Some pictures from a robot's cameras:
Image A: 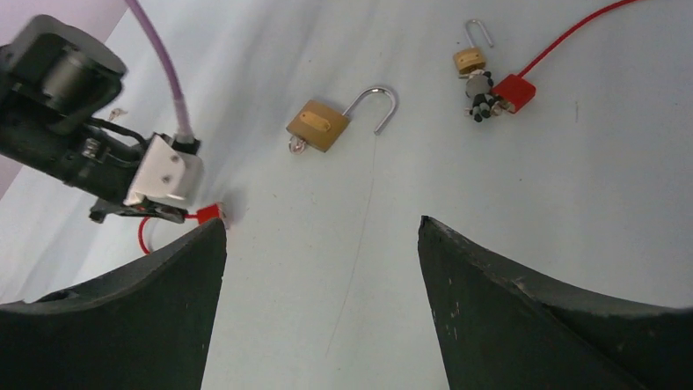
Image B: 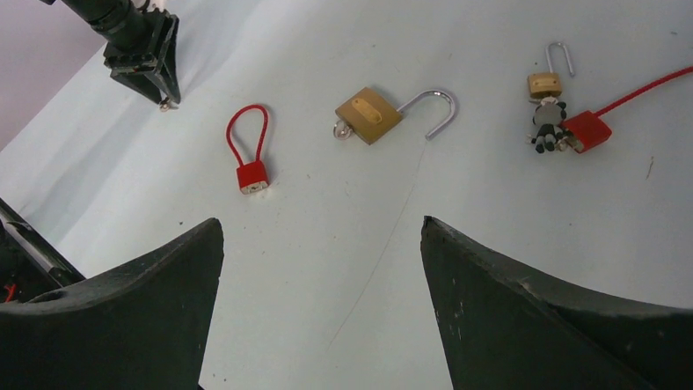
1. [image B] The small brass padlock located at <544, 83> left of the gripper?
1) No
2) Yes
1)
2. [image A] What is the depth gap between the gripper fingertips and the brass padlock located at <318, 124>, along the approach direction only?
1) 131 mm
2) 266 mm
2)
